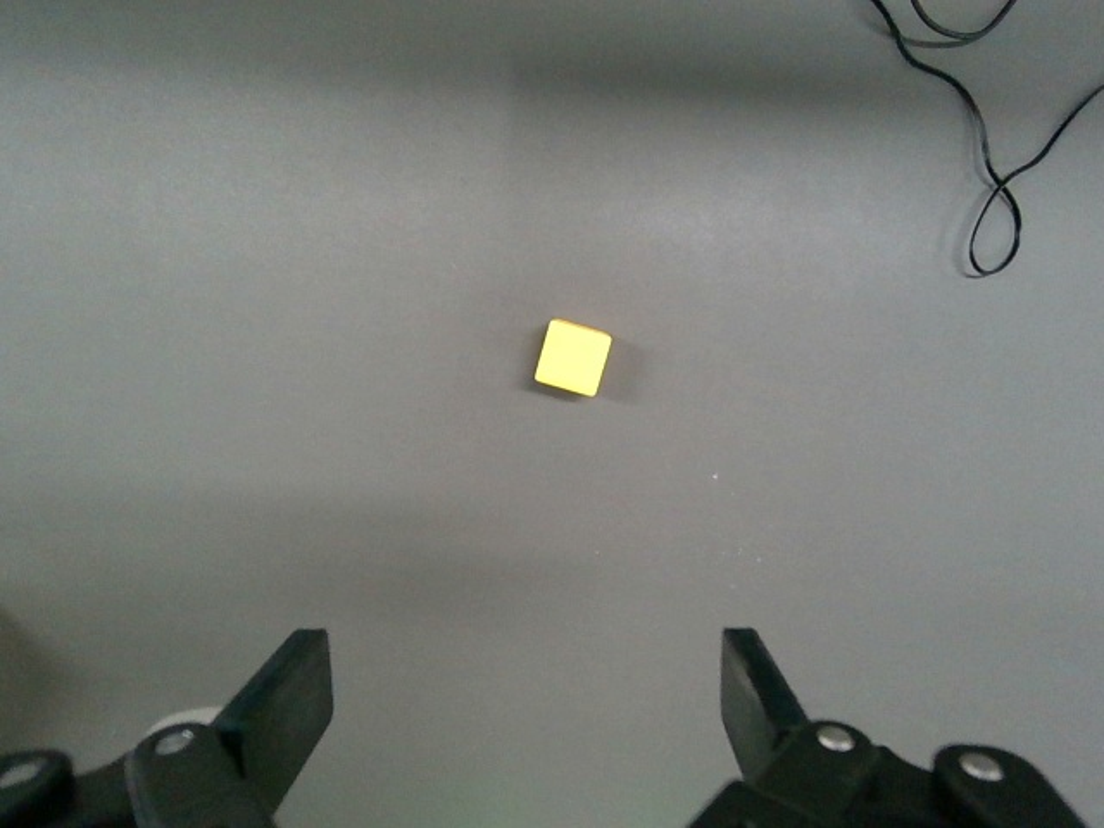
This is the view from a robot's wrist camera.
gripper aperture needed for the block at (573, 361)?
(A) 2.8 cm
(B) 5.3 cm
B

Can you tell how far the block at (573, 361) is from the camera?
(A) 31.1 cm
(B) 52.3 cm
B

